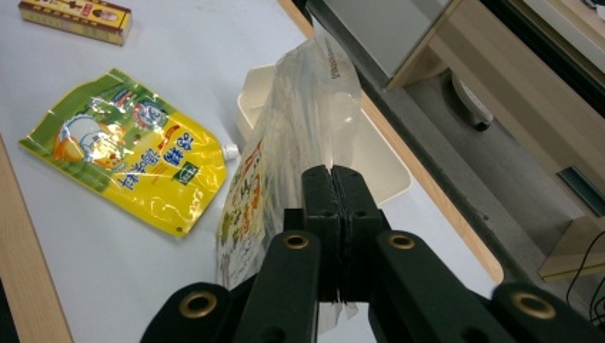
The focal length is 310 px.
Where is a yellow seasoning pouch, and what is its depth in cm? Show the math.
Location: (114, 137)
Opposite edges: (60, 100), (210, 200)
Apparent size = sqrt((210 - 60)**2 + (200 - 100)**2) = 180 px
True size ~ 20.1 cm
Depth = focal length * true size / apparent size = 310 * 20.1 / 180 = 34.6 cm
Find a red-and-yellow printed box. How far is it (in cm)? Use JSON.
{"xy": [97, 19], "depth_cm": 43.6}
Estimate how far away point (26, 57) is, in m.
0.393
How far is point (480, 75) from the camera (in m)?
1.332
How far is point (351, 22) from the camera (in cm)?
170.0
